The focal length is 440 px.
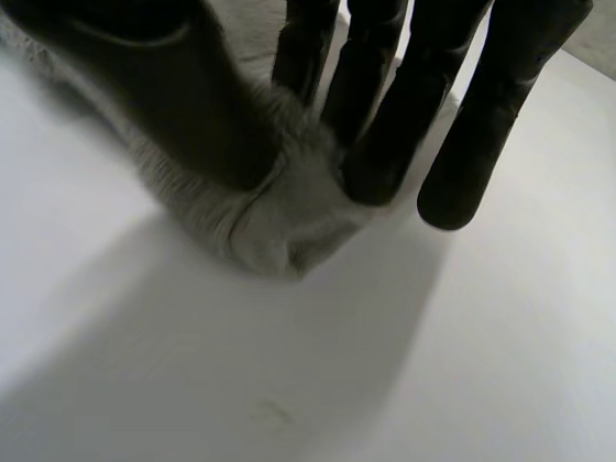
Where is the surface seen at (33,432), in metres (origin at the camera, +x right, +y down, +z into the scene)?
(-0.057, 0.042, 0.092)

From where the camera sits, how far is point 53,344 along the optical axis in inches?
3.98

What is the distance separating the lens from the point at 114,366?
0.103 metres

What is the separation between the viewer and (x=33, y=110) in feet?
0.466

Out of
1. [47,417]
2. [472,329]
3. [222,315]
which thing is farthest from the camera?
[472,329]

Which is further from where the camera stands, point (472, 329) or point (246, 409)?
point (472, 329)

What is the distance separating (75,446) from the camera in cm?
9.3

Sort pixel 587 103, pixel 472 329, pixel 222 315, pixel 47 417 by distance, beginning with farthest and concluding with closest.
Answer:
pixel 587 103
pixel 472 329
pixel 222 315
pixel 47 417

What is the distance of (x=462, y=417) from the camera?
13.0 centimetres

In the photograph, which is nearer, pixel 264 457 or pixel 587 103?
pixel 264 457

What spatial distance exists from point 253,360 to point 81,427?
41mm

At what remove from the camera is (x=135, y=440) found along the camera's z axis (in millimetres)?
97

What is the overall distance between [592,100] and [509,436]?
0.418m

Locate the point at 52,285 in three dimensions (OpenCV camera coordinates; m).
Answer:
(-0.063, 0.013, 0.108)

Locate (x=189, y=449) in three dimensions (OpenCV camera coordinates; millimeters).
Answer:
(-27, 50, 100)

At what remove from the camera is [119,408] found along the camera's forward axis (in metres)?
0.099

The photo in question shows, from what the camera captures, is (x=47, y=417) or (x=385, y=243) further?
(x=385, y=243)

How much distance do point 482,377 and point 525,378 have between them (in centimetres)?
1.9

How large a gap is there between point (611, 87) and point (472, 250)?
50.2 cm

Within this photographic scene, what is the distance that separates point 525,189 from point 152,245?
0.196 meters

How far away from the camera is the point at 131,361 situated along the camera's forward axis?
105 mm

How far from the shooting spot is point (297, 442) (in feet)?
0.358

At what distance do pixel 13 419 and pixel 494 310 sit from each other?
147mm
